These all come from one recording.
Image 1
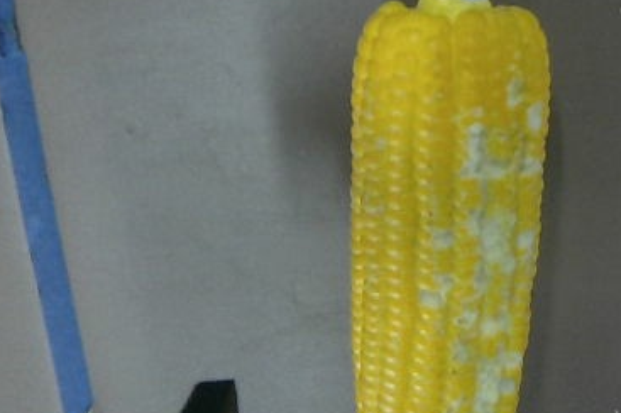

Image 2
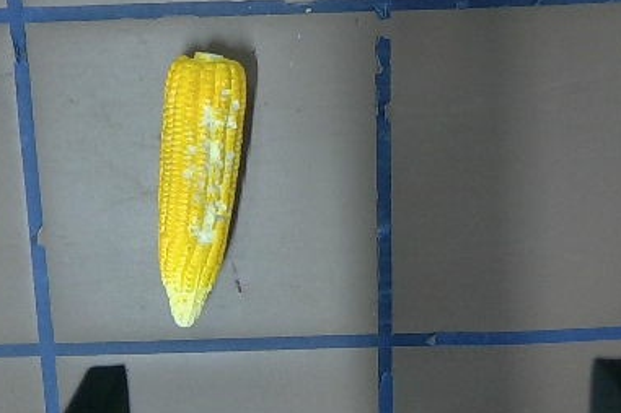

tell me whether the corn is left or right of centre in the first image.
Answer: Right
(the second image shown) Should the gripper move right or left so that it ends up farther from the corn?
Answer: Right
